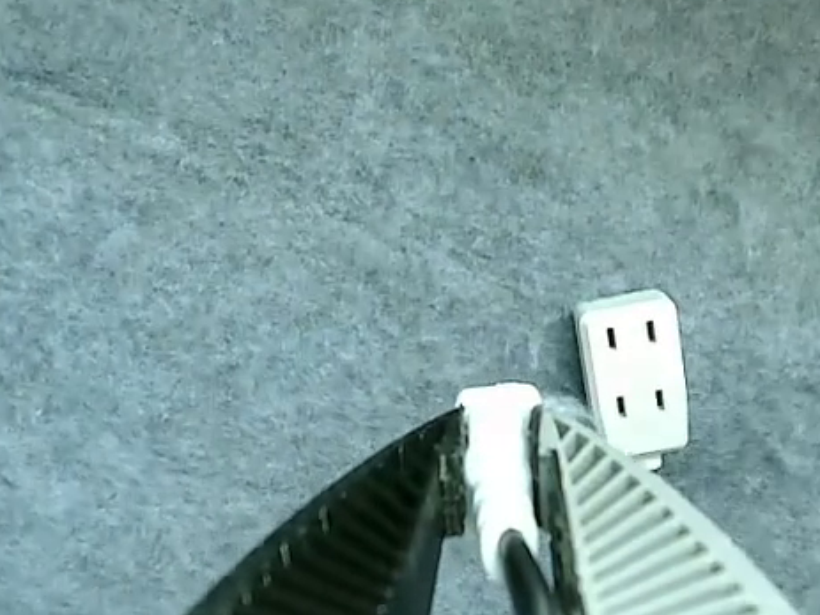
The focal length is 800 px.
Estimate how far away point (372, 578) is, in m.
0.095
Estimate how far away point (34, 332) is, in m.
0.242
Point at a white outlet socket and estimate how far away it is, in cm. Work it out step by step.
Position in the image: (633, 369)
Opposite edges: (584, 390), (684, 374)
Size in the image = sqrt((684 - 584)**2 + (390 - 374)**2) = 101 px
True size ~ 3.1 cm
Distance = focal length * true size / size in the image = 800 * 3.1 / 101 = 24.6 cm
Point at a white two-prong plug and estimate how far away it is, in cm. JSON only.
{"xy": [498, 490], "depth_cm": 12.4}
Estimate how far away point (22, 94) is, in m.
0.231
